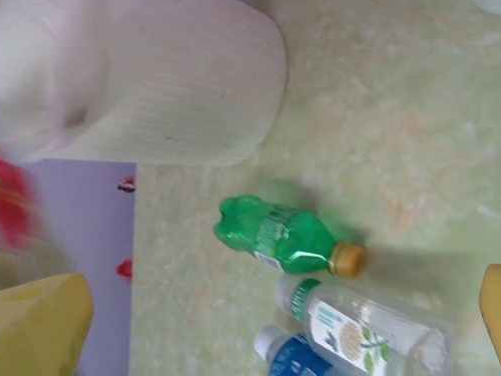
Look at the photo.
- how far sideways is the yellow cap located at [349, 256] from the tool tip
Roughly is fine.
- right by 59 mm
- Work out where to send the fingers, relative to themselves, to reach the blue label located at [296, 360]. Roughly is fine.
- right by 14 mm, down by 231 mm and forward by 144 mm
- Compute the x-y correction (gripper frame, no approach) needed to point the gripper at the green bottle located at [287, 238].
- right by 7 mm and down by 162 mm
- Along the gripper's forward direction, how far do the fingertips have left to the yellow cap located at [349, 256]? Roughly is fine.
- 190 mm
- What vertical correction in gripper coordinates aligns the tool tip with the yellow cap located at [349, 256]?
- down by 160 mm
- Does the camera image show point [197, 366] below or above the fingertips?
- below
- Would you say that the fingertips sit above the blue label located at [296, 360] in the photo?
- yes
